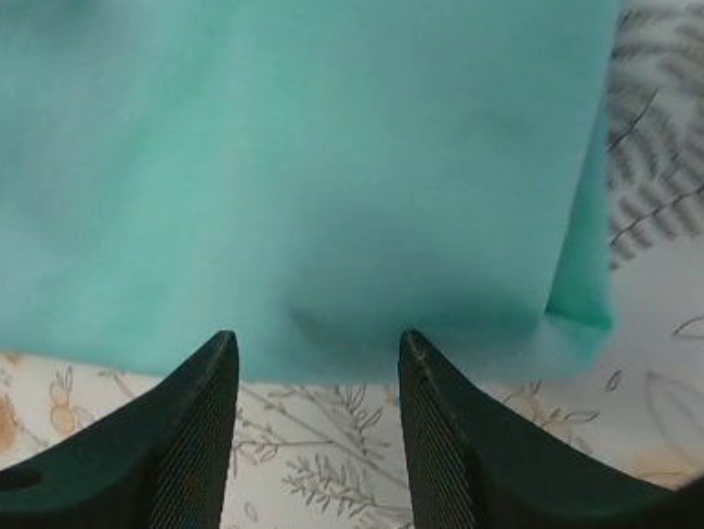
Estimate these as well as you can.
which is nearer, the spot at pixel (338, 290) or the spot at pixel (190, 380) The spot at pixel (190, 380) is closer to the camera.
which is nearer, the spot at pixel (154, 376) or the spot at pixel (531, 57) The spot at pixel (531, 57) is closer to the camera.
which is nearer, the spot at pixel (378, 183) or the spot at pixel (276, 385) The spot at pixel (378, 183) is closer to the camera.
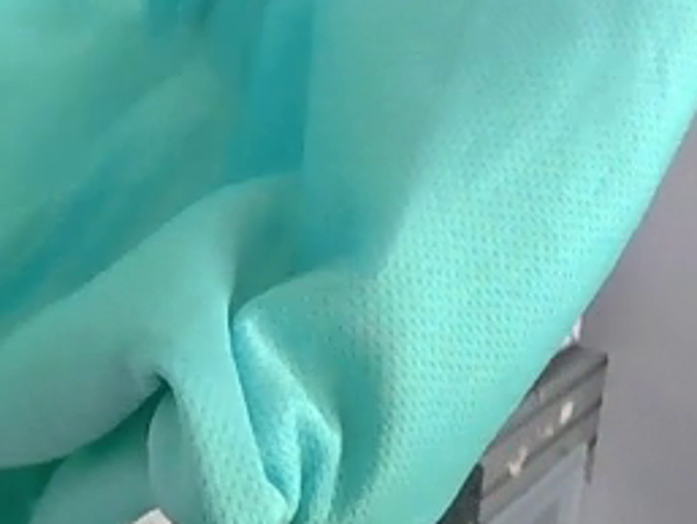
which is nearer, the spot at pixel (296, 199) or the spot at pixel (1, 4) The spot at pixel (296, 199) is closer to the camera.
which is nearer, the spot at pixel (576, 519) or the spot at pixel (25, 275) The spot at pixel (25, 275) is closer to the camera.
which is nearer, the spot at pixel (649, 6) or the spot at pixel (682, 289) The spot at pixel (649, 6) is closer to the camera.
